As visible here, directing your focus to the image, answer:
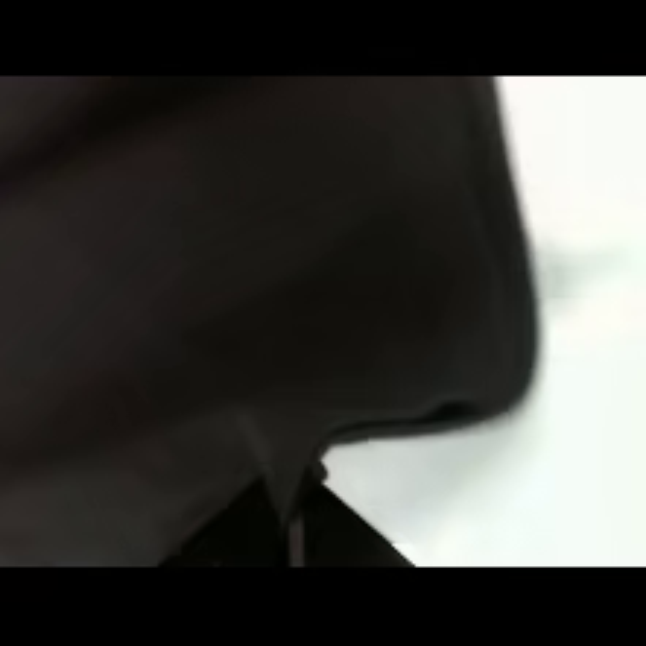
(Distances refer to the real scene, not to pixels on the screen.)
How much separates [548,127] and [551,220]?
0.076 ft

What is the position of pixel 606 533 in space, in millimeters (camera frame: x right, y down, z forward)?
(83, 62, 200)

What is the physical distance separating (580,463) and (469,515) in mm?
43

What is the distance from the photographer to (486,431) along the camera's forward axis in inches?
8.24

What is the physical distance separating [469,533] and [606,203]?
11.5 cm

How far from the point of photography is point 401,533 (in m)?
0.241

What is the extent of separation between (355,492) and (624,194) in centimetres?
13.5

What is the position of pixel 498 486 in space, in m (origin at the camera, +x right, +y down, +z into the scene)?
(0.055, 0.052, 0.213)

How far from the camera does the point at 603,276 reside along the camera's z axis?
17.8 centimetres

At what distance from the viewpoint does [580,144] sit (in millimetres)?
171

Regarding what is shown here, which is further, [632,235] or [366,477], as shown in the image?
[366,477]

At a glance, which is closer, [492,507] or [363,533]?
[363,533]

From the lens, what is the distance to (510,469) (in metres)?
0.209

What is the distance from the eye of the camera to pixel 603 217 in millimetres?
173

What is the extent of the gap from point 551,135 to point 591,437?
0.083m

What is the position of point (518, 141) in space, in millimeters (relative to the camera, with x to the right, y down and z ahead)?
(50, -46, 178)

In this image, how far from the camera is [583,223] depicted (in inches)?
6.92

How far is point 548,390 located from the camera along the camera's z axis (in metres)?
0.195

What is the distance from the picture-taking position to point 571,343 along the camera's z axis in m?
0.187
